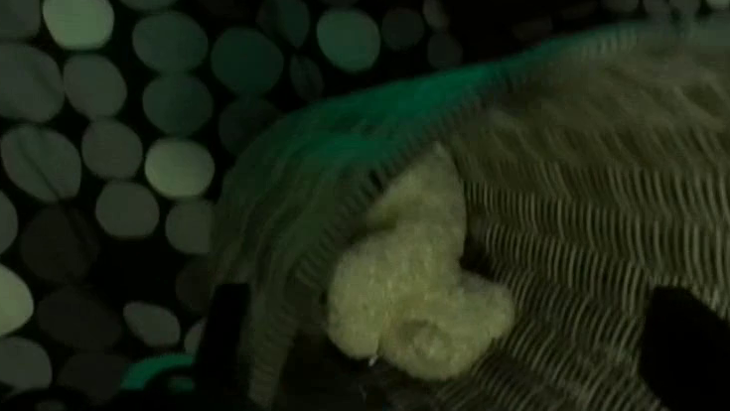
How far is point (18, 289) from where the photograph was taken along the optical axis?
0.451 m

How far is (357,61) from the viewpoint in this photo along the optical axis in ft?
1.537

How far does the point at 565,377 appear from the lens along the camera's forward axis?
1.406 feet

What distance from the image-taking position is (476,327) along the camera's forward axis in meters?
0.431

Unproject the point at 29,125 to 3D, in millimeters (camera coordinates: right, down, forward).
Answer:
(-202, -48, 426)

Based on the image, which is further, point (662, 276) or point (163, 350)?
point (163, 350)

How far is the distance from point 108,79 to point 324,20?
0.137 metres

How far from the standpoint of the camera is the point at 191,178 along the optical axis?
1.504ft

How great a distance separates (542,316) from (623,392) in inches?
2.91

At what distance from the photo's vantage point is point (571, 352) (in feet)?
1.413

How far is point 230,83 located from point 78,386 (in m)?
0.233

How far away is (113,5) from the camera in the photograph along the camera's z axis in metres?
0.423

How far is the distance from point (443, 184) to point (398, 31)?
0.106m

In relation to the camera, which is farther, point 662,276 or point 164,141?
point 164,141

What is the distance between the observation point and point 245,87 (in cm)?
45.3

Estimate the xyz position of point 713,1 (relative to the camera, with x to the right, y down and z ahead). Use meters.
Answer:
(0.236, -0.138, 0.522)
